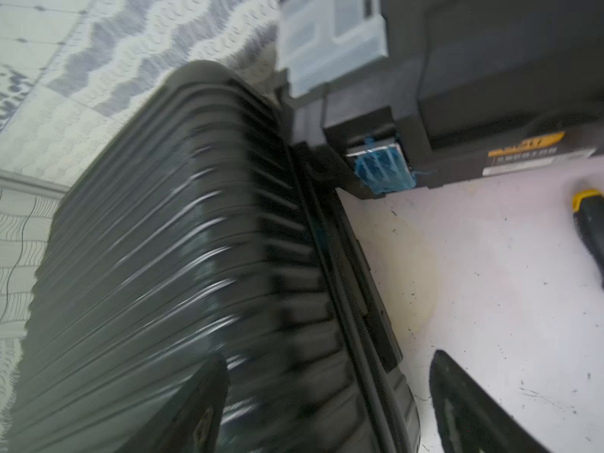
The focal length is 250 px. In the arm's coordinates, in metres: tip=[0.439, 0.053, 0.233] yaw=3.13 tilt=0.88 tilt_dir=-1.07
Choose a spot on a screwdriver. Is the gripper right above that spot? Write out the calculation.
Screwdriver: at (593, 216)
Going straight down, the gripper lands at: (429, 322)
Offset right in the image ≈ 0.145 m
Offset up in the image ≈ 0.089 m
Image right, in the arm's axes = (cos(yaw), sin(yaw)) = (cos(3.13), sin(3.13)) = (-1.000, 0.012)
Image up, in the arm's axes = (-sin(yaw), cos(yaw)) = (-0.012, -1.000)
Move = offset right × image right + offset up × image up = 0.145 × (-1.000, 0.012) + 0.089 × (-0.012, -1.000) = (-0.146, -0.087) m
New position = tip + move = (0.439, 0.053) + (-0.146, -0.087) = (0.293, -0.034) m
Length of the move = √((-0.146)² + (-0.087)²) = 0.170 m
Lined up (within 0.02 m)? 0.170 ≥ 0.02, so no
